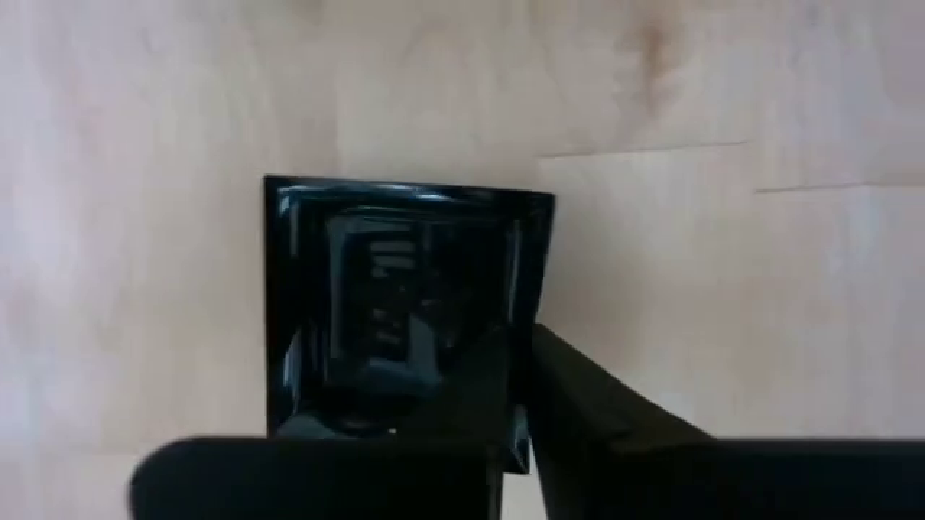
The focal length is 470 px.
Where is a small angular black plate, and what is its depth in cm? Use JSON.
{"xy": [406, 262], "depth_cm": 10.7}
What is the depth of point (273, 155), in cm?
11.7
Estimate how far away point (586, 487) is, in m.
0.062
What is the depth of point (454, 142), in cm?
11.0
